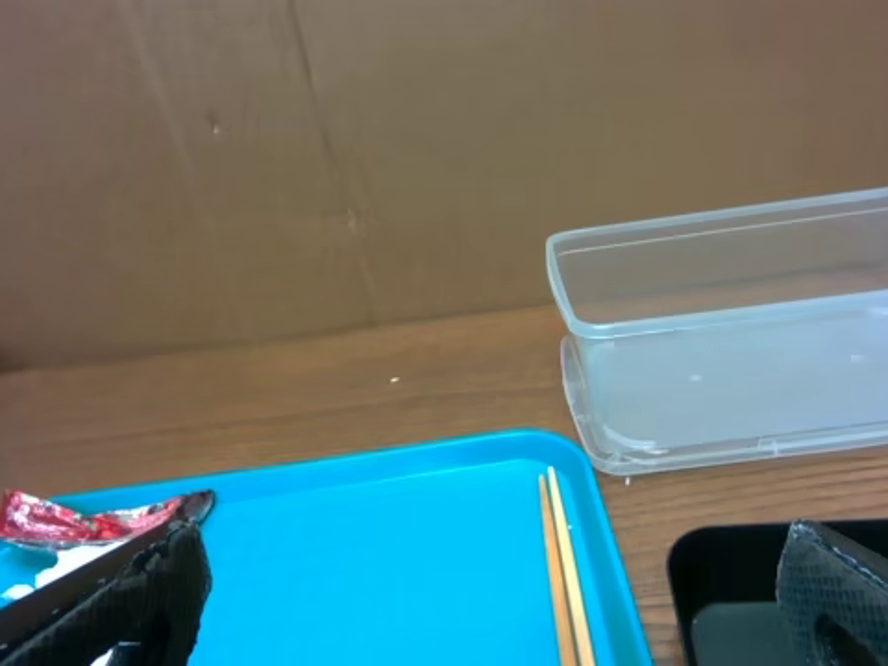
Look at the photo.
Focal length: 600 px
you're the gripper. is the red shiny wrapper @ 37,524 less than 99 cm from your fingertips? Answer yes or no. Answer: yes
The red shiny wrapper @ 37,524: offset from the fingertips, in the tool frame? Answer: left by 28.2 cm, then down by 19.1 cm, then forward by 21.1 cm
